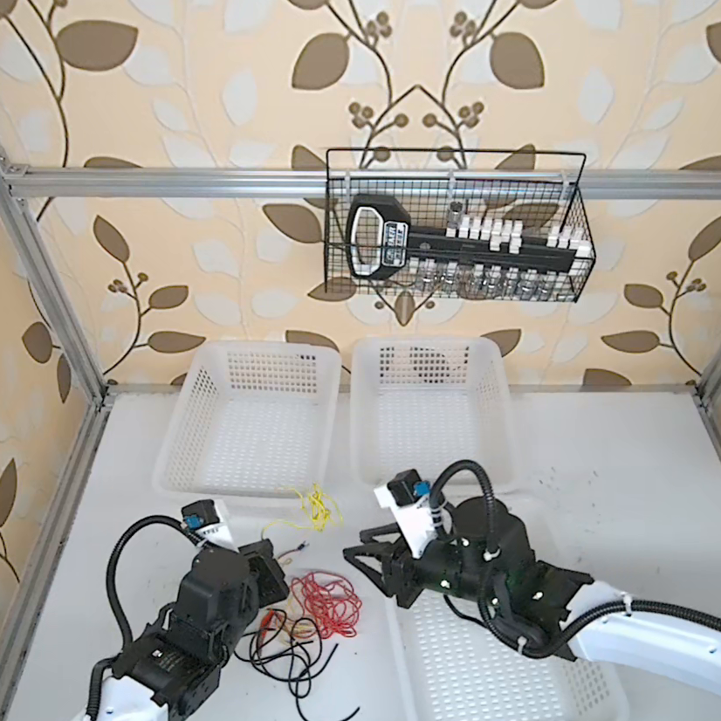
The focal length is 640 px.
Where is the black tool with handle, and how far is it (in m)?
(382, 243), 0.857 m
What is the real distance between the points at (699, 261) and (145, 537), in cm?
94.3
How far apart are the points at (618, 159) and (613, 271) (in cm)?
19.3
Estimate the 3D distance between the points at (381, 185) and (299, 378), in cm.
38.7
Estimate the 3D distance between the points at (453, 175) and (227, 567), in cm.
64.2
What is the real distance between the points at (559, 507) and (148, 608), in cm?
68.8
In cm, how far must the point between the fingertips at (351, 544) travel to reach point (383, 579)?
8.3
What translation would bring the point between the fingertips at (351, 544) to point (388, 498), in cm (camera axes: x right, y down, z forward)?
4.2, -6.2, -8.8
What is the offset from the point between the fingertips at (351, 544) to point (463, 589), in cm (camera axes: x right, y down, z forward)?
12.1, 3.3, -10.8
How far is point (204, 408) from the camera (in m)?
1.141
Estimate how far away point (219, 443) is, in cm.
114.4
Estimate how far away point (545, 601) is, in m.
0.633
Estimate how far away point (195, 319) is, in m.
1.136
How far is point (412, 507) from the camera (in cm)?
69.1
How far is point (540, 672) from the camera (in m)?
0.884
